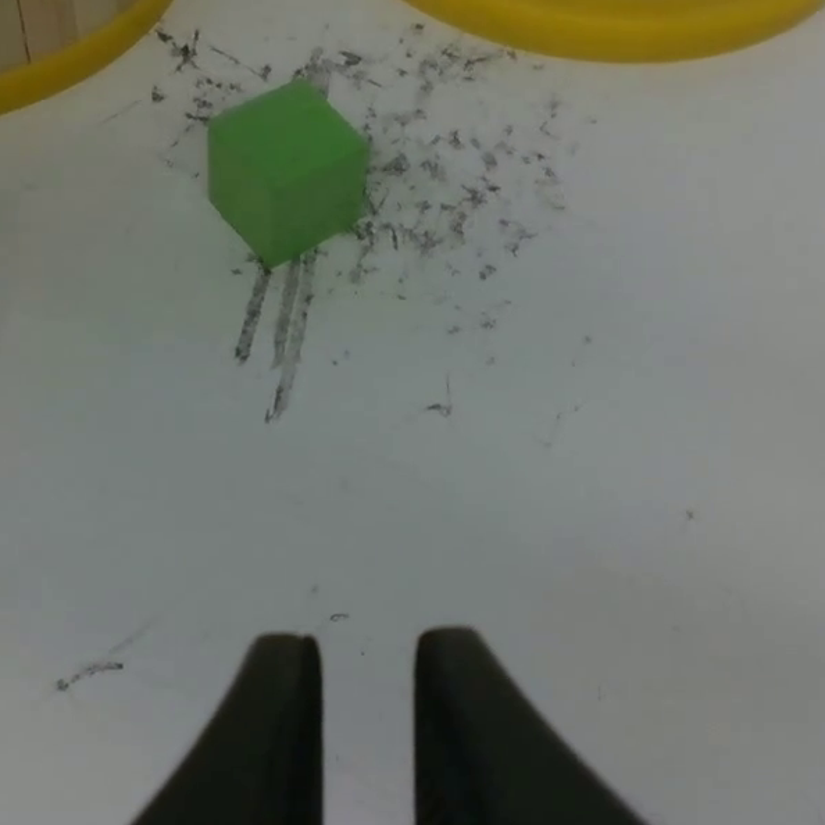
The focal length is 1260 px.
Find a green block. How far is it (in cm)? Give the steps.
Pixel: (282, 146)
Opposite edges: (217, 206), (359, 133)
Size in the image = sqrt((359 - 217)**2 + (206 - 133)**2) = 160 px
Actual size ~ 4.8 cm
Distance from the camera = focal length * actual size / size in the image = 1260 * 4.8 / 160 = 37.8 cm
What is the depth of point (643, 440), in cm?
34.8
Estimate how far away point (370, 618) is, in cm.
31.5
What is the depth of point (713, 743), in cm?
30.3
